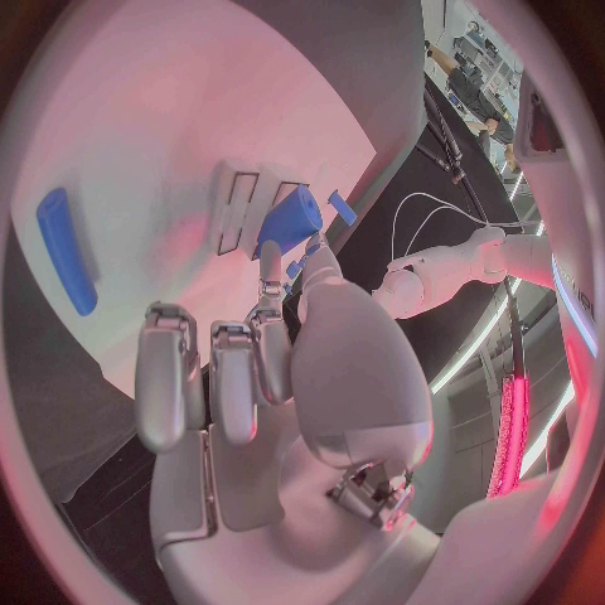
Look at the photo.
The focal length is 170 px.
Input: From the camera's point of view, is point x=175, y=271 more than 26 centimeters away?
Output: No
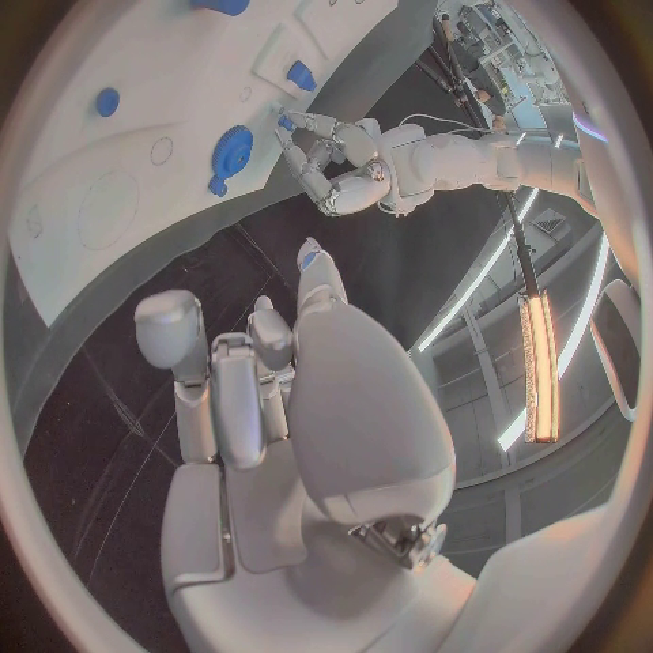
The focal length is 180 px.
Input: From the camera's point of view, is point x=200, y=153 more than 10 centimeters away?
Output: Yes
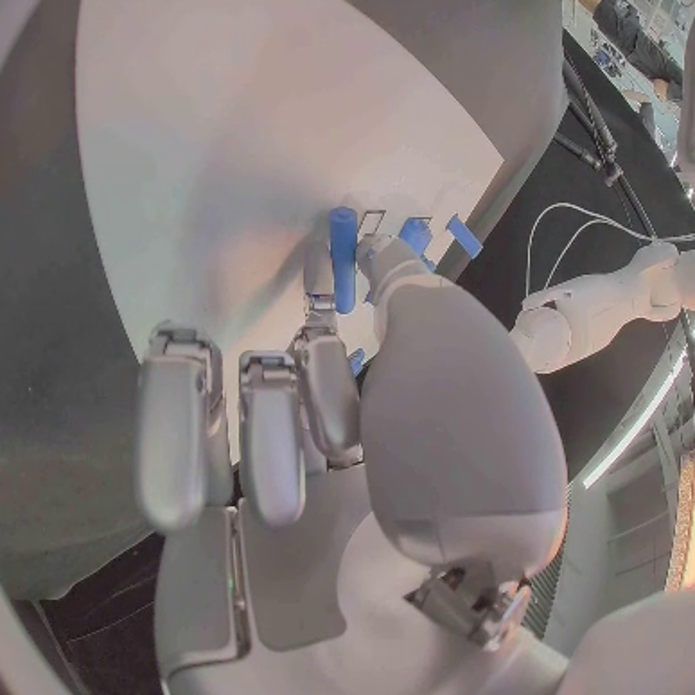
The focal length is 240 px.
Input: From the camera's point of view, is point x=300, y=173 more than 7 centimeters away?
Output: Yes
